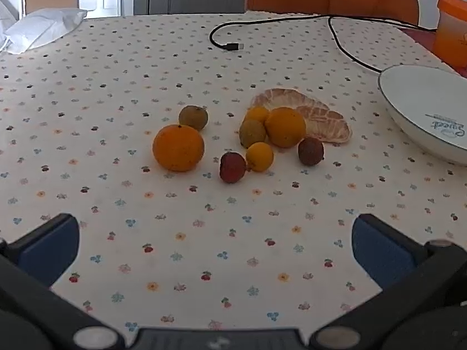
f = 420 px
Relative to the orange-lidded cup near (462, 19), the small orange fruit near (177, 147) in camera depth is closer.
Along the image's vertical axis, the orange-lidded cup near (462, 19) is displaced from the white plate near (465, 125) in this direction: up.
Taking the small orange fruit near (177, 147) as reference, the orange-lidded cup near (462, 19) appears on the right side in the photo.
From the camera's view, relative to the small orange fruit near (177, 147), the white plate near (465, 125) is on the right.
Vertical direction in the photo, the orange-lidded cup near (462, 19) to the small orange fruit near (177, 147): down.
